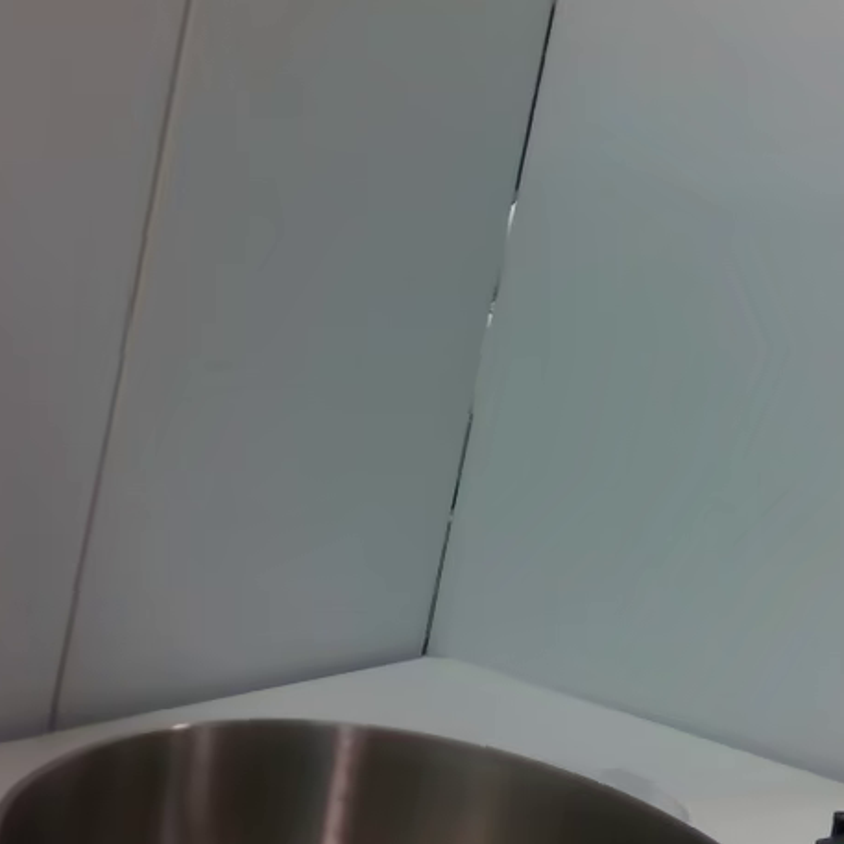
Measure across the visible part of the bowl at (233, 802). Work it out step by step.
Actual size ~ 19.8 cm
Opposite edges: (2, 803), (639, 803)
Apparent size = 639 - 2 = 637 px
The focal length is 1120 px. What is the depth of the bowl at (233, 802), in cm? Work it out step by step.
Distance from the camera = focal length * actual size / apparent size = 1120 * 19.8 / 637 = 34.8 cm
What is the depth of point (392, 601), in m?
0.90
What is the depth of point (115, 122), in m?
0.57
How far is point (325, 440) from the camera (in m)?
0.78
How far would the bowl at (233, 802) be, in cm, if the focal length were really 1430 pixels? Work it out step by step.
Distance from the camera = focal length * actual size / apparent size = 1430 * 19.8 / 637 = 44.4 cm
